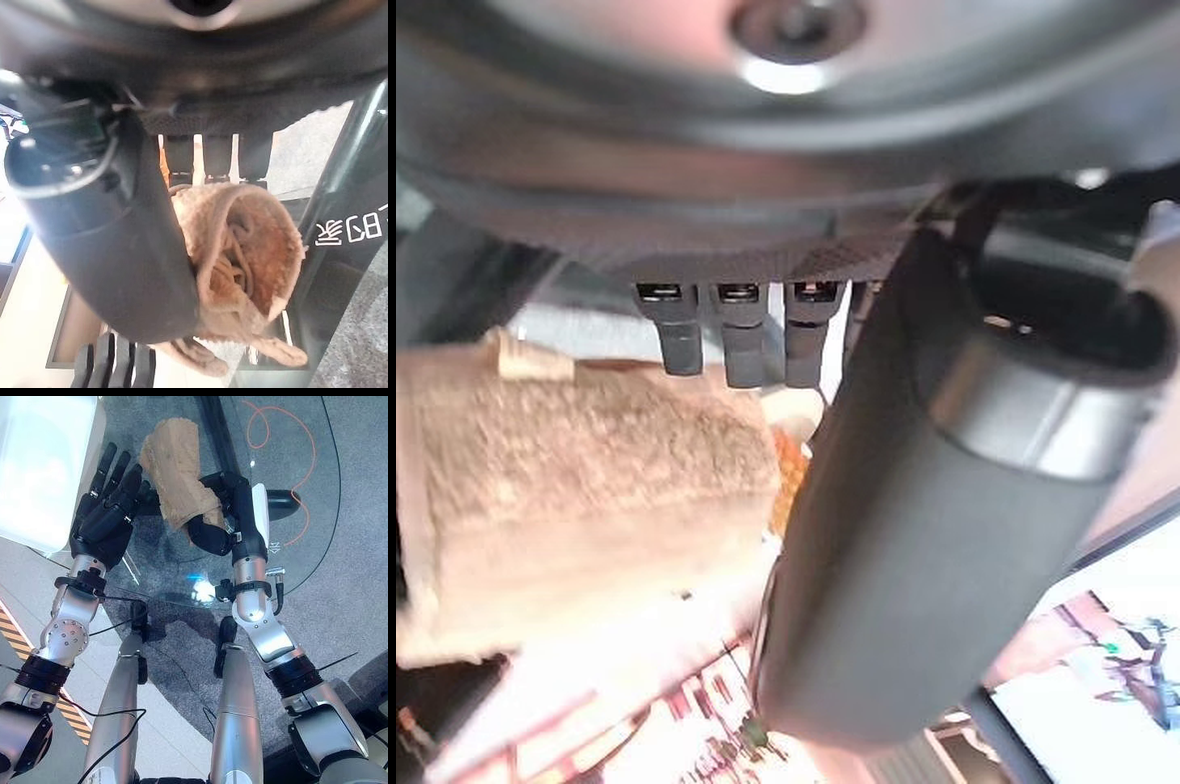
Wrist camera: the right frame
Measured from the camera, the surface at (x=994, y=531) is 0.060 metres away.
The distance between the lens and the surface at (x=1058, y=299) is 0.056 metres.
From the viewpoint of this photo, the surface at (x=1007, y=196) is 0.054 metres away.
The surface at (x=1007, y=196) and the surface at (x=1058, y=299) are 0.012 metres apart.
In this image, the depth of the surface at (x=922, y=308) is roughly 0.058 metres.
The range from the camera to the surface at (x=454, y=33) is 0.041 metres.
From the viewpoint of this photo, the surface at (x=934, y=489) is 0.060 metres away.
